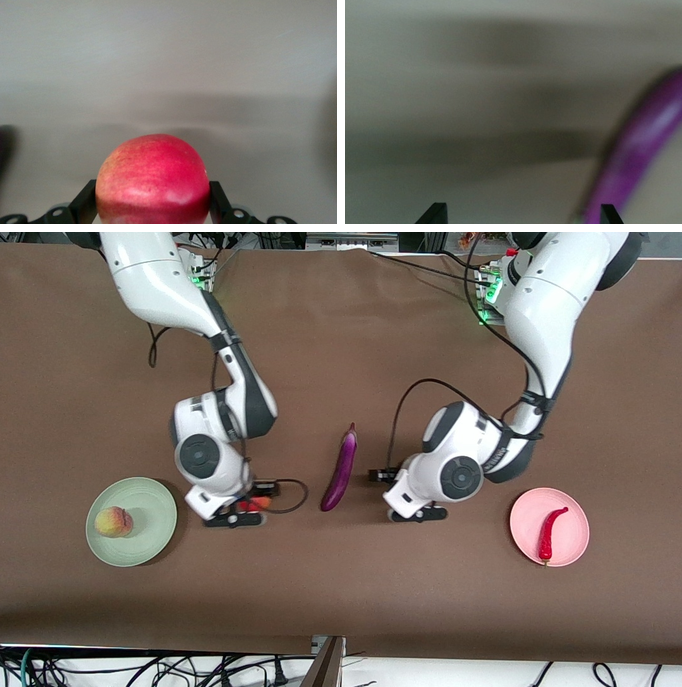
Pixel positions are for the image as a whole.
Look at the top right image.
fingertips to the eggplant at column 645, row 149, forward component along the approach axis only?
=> 7.0 cm
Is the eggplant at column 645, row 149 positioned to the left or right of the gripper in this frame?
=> right
